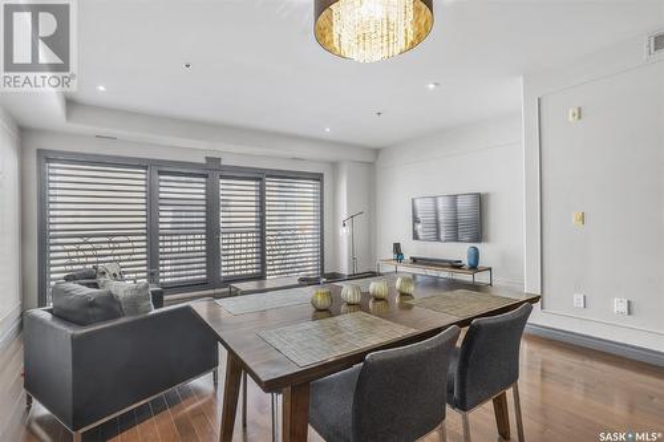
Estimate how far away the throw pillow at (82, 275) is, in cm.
321.5
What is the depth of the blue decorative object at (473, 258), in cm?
452.7
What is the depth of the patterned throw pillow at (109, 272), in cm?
359.8
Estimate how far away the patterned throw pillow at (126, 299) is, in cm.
204.9
